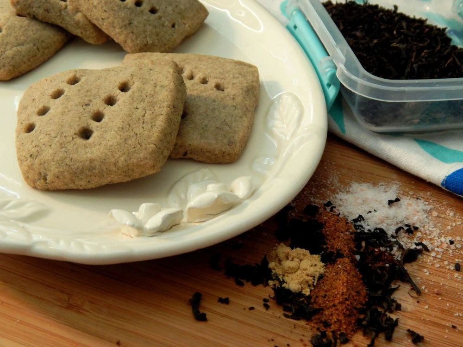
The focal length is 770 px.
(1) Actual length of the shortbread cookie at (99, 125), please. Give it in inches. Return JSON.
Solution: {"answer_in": 2.6}
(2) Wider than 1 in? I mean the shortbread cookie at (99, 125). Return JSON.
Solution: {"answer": true}
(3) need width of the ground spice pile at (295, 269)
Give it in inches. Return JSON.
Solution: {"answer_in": 0.8}
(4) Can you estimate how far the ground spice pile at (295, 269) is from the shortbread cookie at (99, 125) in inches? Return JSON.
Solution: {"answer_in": 3.6}
